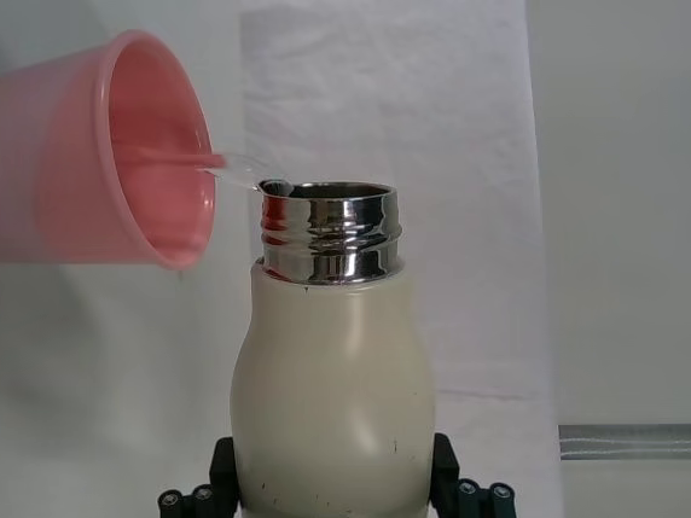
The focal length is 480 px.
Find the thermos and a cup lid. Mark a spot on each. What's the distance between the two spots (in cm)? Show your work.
Thermos: pixel (331, 400), depth ≈ 13.5 cm
Cup lid: pixel (82, 169), depth ≈ 11.2 cm
Gap in the image plane ≈ 8.5 cm
Depth gap = 13.5 - 11.2 = 2.3 cm
Total distance = √(gap in the image plane² + depth gap²) = √(8.5² + 2.3²) = 8.8 cm
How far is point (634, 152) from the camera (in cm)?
72.9
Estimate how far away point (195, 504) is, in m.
0.148
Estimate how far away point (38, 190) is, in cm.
11.9
